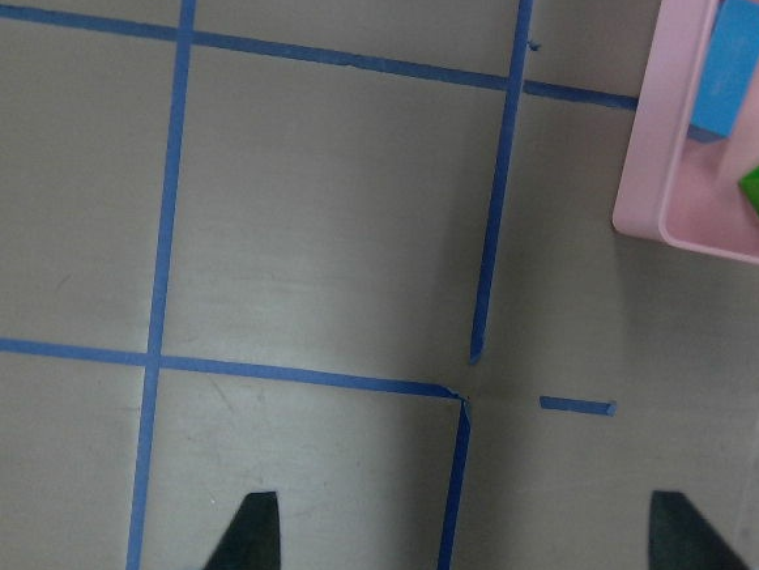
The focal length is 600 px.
Is the separation between the pink box at (707, 215) and the tool tip below 20cm?
Answer:
No
wrist view, how much up or down to line the jaws with the blue block at (745, 20)? (Unit: cm)
Answer:
21.2cm up
Need the left-right offset of the blue block at (745, 20) wrt the fingertips. (Unit: cm)
Answer:
21.3cm to the right
What is the forward (approach-axis) distance from the jaw tips to the blue block at (745, 20)? (Unit: cm)
Answer:
28.1cm
